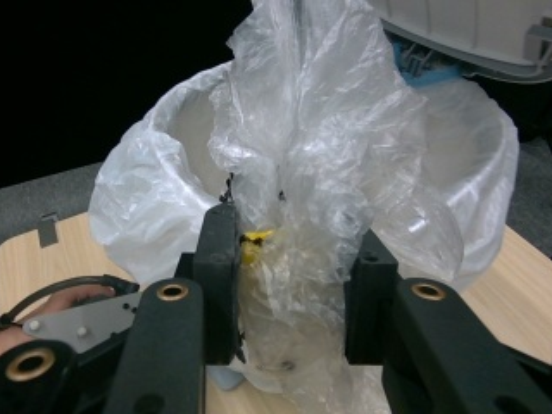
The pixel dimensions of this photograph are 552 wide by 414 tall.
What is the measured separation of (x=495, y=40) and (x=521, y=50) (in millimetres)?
17

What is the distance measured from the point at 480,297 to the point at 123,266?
1.268ft

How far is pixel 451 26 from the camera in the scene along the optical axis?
0.24 meters

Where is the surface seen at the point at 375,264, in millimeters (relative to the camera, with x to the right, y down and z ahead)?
(20, 12, 78)

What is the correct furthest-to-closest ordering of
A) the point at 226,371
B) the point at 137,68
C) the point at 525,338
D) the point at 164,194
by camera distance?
1. the point at 137,68
2. the point at 525,338
3. the point at 226,371
4. the point at 164,194

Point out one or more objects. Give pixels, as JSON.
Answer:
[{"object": "crumpled clear plastic bag", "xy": [319, 156]}]

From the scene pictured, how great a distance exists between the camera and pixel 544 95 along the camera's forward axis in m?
1.45

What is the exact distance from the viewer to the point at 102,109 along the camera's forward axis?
104.0 cm

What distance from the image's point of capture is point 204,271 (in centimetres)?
7.5

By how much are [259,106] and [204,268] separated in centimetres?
4.9

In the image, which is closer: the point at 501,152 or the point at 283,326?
the point at 283,326

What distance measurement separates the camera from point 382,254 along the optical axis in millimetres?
82

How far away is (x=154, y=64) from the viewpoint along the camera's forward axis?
1016 millimetres

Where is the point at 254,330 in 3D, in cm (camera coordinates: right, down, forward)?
(-0.5, 3.0, 9.2)

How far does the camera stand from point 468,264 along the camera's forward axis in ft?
0.71

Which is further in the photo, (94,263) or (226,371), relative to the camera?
(94,263)

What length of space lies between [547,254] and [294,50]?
1.46 m

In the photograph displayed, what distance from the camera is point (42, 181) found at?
1.39 m
